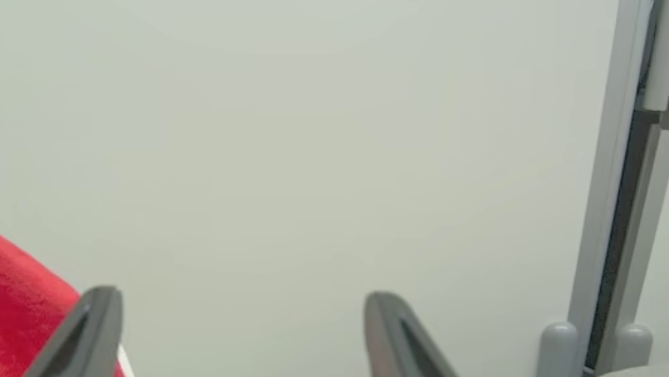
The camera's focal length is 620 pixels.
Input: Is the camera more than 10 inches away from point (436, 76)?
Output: Yes.
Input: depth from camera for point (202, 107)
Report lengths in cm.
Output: 68.7 centimeters.
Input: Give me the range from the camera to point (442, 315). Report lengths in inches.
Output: 29.5 inches.
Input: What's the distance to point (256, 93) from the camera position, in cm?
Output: 68.1 centimeters.
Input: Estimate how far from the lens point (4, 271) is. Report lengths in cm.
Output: 18.2 centimeters.
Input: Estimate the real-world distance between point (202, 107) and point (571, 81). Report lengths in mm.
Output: 380 millimeters.
